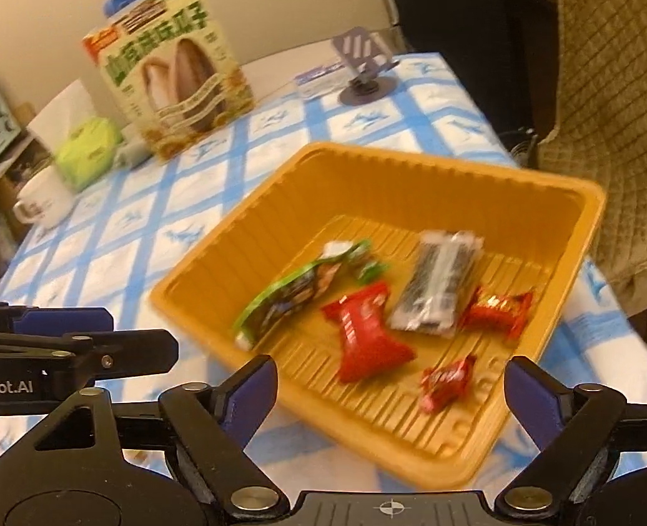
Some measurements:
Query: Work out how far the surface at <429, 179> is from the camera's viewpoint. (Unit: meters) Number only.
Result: 0.346
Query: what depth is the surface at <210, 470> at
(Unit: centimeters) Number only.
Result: 6.7
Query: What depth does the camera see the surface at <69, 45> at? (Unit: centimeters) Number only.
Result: 121.7
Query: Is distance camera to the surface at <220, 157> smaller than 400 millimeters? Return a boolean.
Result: false
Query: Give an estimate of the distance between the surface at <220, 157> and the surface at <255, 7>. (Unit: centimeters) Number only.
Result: 79.9
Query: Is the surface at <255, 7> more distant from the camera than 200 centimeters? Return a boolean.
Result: false
